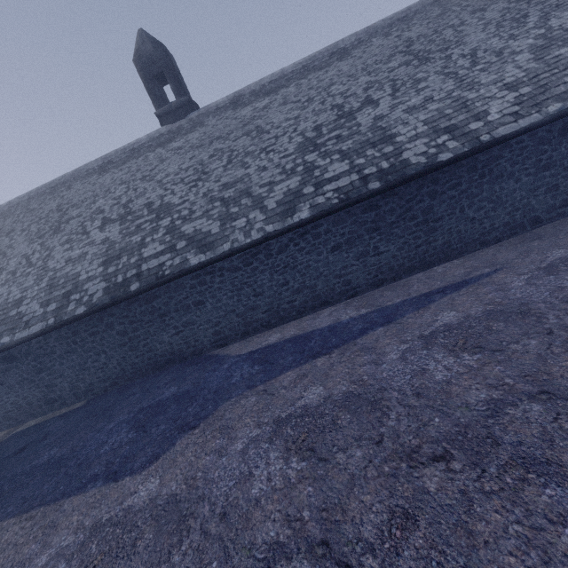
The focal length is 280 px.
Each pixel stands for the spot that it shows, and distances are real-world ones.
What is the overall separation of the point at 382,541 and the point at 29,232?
1647 centimetres

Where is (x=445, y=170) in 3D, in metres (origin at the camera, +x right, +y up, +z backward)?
(4.58, 3.22, -8.07)

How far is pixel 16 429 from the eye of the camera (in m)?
10.2

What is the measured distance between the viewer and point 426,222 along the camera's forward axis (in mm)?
8445

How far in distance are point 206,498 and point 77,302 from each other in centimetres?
814

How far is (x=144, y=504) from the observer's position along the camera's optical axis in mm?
4637

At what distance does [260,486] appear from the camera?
13.4 ft

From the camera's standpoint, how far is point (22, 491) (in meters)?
6.40

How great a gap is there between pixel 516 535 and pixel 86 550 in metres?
5.60

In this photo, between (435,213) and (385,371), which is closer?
(385,371)

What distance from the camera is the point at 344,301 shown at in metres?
9.12

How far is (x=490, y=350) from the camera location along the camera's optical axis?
4754 mm

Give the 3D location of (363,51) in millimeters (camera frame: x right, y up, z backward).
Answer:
(3358, 9850, -12008)

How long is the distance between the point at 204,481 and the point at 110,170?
46.6 ft

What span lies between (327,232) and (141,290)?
606 cm

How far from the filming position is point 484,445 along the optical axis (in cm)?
340

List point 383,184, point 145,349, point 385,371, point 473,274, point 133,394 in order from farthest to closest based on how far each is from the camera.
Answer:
1. point 145,349
2. point 133,394
3. point 383,184
4. point 473,274
5. point 385,371

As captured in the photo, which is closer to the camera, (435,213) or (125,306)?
(435,213)

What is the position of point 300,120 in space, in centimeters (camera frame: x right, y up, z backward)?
(63, 627, -1088)

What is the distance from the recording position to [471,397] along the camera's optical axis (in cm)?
407

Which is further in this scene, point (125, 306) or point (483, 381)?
point (125, 306)

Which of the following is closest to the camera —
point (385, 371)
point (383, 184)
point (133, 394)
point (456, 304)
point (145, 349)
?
point (385, 371)

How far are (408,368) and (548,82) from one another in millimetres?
9433
